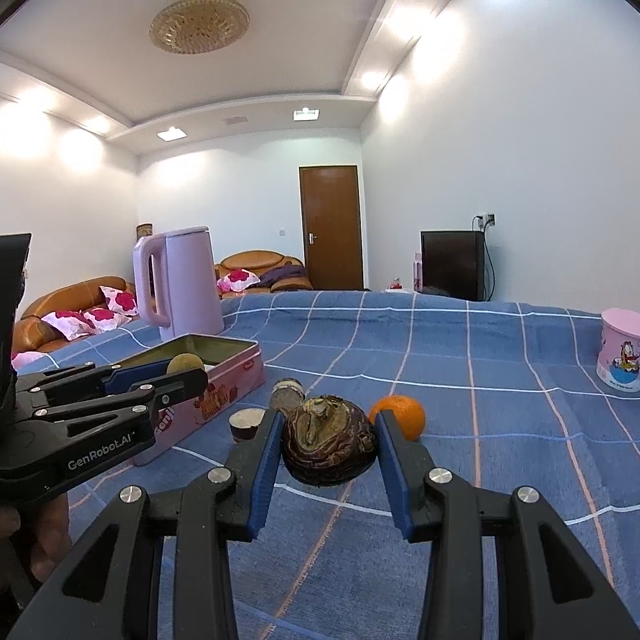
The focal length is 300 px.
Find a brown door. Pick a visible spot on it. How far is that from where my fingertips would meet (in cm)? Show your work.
Where the fingertips would meet: pixel (328, 422), depth ≈ 12.9 cm
Brown door: pixel (330, 226), depth ≈ 433.4 cm
Ahead = object depth - fingertip depth = 433.4 - 12.9 = 420.5 cm
Right of the fingertips ≈ 6.6 cm
Down from the fingertips ≈ -171.9 cm
Distance = √(ahead² + right² + down²) = √(420.5² + 6.6² + (-171.9)²) = 454.3 cm
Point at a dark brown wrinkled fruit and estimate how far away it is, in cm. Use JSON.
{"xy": [328, 443], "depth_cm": 10.2}
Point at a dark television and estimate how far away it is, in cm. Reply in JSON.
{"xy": [453, 267], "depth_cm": 175.7}
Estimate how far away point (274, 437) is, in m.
0.101
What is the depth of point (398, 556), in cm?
13.3
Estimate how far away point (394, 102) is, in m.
2.445
